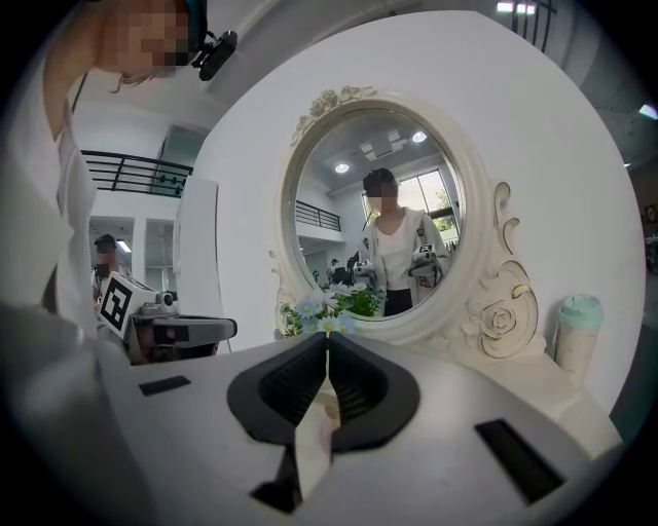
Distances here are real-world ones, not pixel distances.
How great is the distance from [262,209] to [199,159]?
2.04 metres

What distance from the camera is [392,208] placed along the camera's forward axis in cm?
32.0

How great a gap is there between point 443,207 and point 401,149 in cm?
16.5

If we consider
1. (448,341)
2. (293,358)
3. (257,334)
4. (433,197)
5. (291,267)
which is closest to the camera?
(293,358)

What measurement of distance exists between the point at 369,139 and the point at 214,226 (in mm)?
1144

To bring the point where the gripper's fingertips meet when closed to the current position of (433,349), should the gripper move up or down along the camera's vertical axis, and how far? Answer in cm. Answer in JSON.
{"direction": "down", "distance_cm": 12.0}

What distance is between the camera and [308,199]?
0.45 metres

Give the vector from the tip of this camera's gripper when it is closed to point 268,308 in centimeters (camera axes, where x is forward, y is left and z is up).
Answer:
(41.9, 21.6, -12.6)

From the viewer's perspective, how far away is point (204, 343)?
0.13m

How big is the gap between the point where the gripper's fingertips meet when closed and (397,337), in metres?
0.24

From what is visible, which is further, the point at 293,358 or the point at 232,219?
the point at 232,219

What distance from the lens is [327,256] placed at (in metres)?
0.41

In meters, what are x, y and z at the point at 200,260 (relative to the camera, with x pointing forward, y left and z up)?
(0.864, 0.868, -0.009)

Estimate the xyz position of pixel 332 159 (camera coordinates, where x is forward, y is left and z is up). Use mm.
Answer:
(401, -5, 285)

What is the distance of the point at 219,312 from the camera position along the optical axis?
90.2cm

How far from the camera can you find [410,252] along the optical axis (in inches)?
11.71

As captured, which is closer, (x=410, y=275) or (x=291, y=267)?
(x=410, y=275)

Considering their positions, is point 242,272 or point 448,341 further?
point 242,272

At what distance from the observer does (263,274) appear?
0.54 m

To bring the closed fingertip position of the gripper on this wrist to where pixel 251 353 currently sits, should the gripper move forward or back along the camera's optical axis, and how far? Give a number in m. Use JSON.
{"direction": "back", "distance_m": 0.038}

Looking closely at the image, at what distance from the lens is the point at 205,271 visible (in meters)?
0.88

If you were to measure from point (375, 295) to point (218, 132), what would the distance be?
216.8 centimetres

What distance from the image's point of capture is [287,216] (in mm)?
475

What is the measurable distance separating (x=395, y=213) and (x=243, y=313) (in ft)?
2.51

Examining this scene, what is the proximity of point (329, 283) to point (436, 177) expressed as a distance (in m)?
0.34

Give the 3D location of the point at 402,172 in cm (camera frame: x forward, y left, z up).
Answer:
(30.0, -15.9, 19.3)

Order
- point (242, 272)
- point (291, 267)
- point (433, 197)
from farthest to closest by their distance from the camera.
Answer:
point (242, 272), point (291, 267), point (433, 197)
